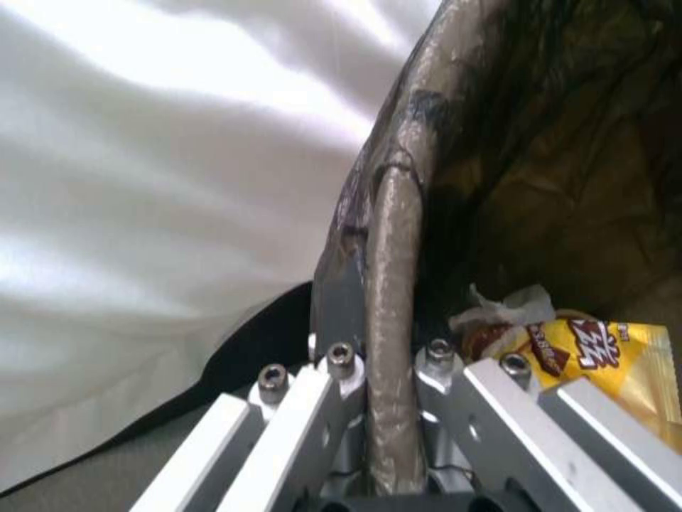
[request] Can you see the dark liner bag? Format: JSON
[reply] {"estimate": true}
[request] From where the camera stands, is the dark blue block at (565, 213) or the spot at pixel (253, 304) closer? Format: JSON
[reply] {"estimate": null}
